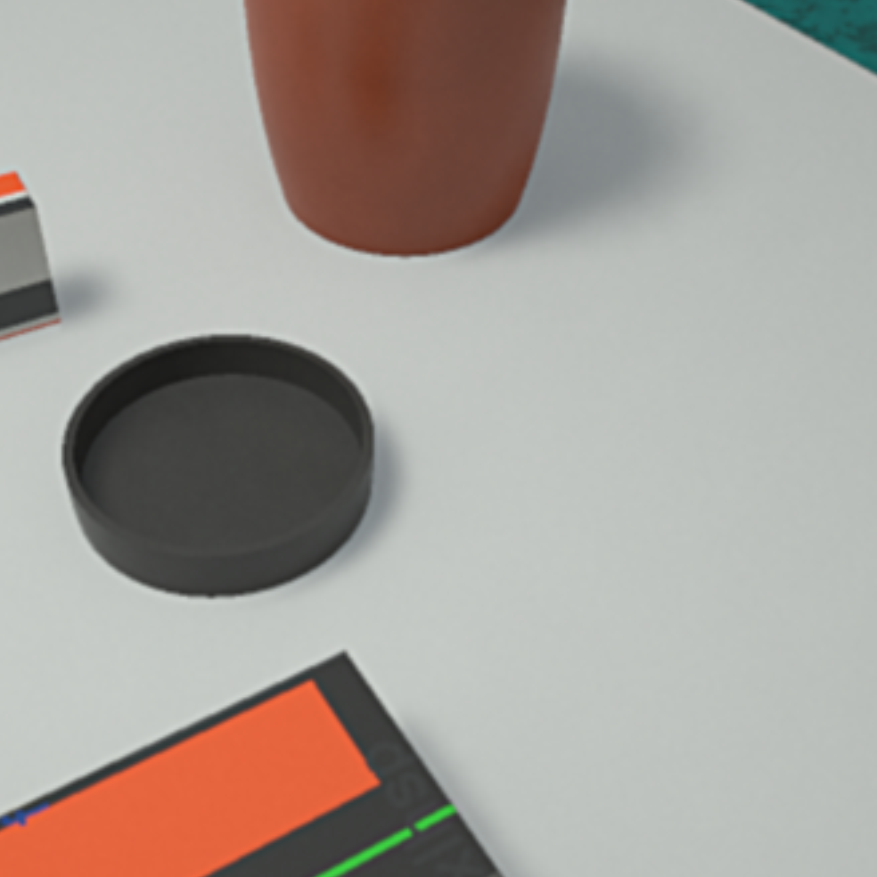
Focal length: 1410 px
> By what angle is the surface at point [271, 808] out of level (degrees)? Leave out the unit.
0
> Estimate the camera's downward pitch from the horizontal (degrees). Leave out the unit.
46
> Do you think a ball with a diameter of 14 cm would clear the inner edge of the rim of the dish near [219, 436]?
No.
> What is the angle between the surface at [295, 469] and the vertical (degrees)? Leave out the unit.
90
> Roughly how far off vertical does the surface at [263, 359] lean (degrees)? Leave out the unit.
2
